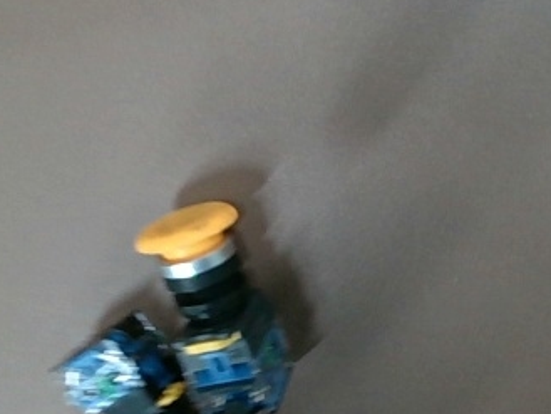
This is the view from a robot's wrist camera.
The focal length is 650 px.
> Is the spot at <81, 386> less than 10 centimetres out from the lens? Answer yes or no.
no
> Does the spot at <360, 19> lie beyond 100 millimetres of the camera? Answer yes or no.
yes
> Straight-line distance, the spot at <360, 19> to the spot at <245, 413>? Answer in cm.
15.2 centimetres
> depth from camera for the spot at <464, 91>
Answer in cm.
22.2 centimetres
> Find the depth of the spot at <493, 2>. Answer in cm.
21.1 centimetres
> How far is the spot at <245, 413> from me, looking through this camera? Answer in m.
0.249 metres
